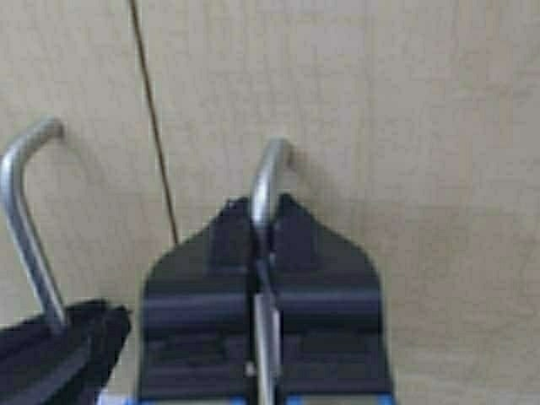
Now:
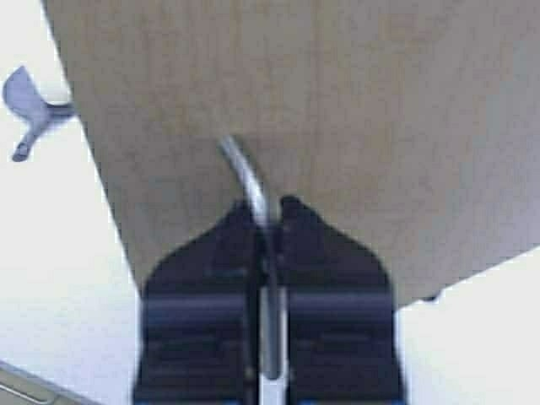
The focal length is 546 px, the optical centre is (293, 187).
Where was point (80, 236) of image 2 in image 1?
out of view
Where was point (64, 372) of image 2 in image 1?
out of view
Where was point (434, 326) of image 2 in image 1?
out of view
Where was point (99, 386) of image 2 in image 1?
out of view
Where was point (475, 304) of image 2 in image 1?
out of view
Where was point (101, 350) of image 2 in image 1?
out of view
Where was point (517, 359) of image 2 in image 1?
out of view
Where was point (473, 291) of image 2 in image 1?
out of view
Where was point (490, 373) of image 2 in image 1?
out of view
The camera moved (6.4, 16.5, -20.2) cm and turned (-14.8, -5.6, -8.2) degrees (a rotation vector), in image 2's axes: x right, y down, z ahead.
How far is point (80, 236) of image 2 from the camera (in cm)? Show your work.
In image 1: out of view, so can't triangulate
Estimated depth ≈ 69.1 cm
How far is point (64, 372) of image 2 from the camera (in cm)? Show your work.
In image 1: out of view, so can't triangulate
Estimated depth ≈ 56.8 cm
